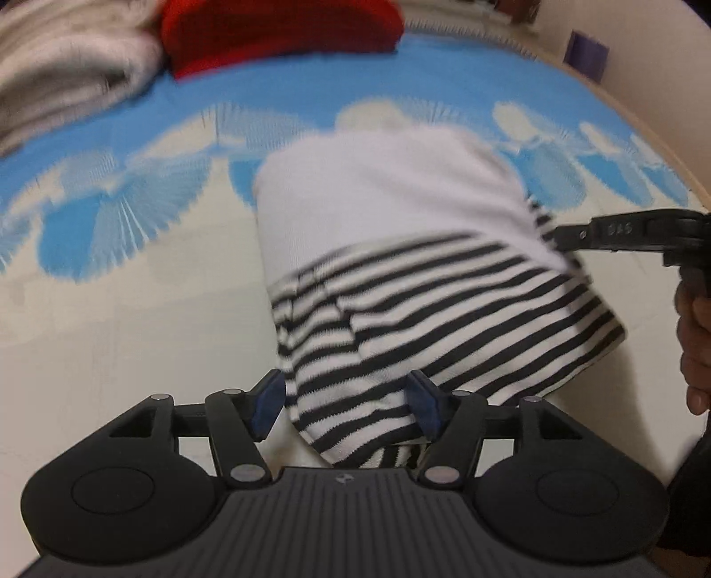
[request] Can you estimate how far the spot at x=505, y=157 is from the spot at x=354, y=238 in inches?
[reply] 15.0 inches.
[request] how far behind the spot at x=419, y=185, depth-wise, is the spot at x=505, y=157 in inches?
[reply] 7.8 inches.
[request] Which has more distance from the camera: the spot at x=87, y=331 or the spot at x=625, y=258?
[reply] The spot at x=625, y=258.
[request] How much depth separates the spot at x=139, y=336 from the spot at x=252, y=210 in inches?
[reply] 3.5 inches.
